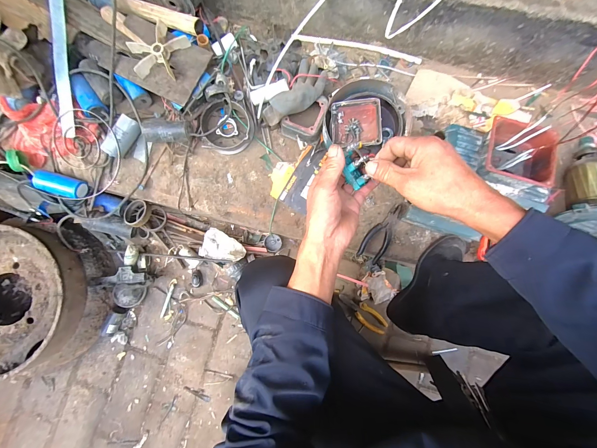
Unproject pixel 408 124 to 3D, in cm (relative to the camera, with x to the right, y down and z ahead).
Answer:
(25.5, -23.0, 58.8)

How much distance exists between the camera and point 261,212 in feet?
2.230

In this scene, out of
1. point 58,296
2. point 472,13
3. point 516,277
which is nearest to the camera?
point 516,277

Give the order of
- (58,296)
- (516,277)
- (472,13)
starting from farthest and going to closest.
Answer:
1. (58,296)
2. (472,13)
3. (516,277)

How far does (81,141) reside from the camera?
0.644 m

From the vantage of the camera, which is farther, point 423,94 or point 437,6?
point 423,94

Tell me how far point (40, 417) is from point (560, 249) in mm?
1340

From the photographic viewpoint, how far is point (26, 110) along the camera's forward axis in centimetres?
63.2

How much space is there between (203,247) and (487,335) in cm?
71.3

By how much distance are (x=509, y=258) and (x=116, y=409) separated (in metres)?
1.101

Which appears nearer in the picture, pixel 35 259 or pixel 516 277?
pixel 516 277

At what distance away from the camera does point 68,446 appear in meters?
0.795

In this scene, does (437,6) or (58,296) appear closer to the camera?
(437,6)

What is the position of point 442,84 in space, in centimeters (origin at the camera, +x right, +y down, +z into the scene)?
(37.9, -36.5, 66.5)

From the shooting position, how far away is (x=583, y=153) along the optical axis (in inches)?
24.04

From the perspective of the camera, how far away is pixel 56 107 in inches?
24.69

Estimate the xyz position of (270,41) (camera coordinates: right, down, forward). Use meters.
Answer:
(-0.074, -0.486, 0.674)

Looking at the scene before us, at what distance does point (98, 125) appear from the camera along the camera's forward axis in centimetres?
64.7

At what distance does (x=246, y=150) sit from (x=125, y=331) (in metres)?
0.682

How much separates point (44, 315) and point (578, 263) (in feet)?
3.559

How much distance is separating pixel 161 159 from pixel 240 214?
0.247 m

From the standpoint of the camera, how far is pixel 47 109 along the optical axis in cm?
63.3

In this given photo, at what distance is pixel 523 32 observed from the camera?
557mm
